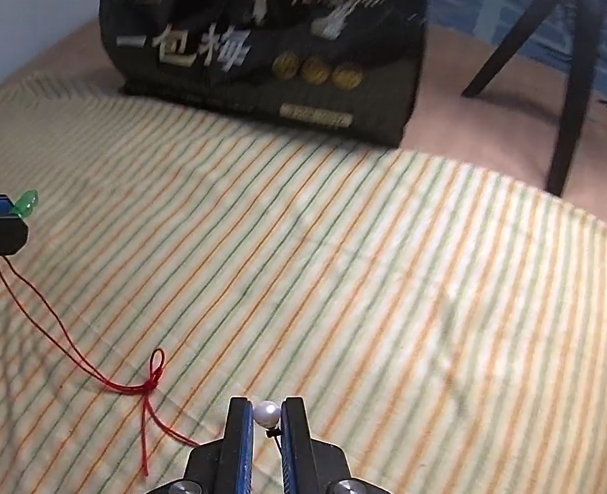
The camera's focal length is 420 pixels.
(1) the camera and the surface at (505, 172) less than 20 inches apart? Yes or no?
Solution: yes
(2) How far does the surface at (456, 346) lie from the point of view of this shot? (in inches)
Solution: 7 inches
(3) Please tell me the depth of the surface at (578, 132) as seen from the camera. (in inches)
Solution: 9 inches
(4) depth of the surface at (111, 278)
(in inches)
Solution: 8 inches
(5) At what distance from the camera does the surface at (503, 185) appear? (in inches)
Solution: 10 inches
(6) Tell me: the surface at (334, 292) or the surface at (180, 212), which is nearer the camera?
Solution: the surface at (334, 292)
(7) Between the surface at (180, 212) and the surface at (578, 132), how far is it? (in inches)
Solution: 10 inches
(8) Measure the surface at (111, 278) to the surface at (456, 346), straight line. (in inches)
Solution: 7 inches
